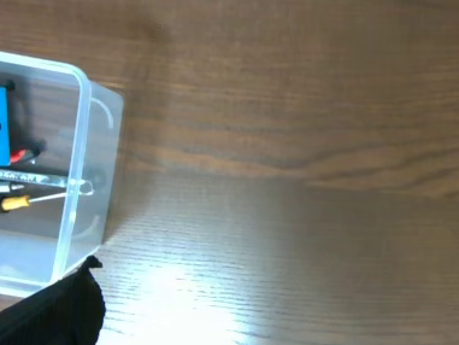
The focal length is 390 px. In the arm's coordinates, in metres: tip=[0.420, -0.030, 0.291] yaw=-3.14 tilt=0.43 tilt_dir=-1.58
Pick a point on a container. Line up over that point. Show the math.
Container: at (9, 252)
Going straight down, the gripper lands at: (285, 194)
Offset right in the image: about -0.285 m
Offset up in the image: about -0.063 m
Image right, in the arm's axes = (cos(yaw), sin(yaw)) = (cos(-3.14), sin(-3.14)) = (-1.000, -0.002)
Image up, in the arm's axes = (-sin(yaw), cos(yaw)) = (0.002, -1.000)
Move = offset right * image right + offset up * image up = -0.285 * (-1.000, -0.002) + (-0.063) * (0.002, -1.000) = (0.285, 0.064) m
Target = tip + move = (0.420, -0.030) + (0.285, 0.064) = (0.705, 0.034) m
Distance to move = sqrt(0.285^2 + 0.064^2) = 0.292 m
Lined up already (within 0.02 m)? 0.292 >= 0.02, so no
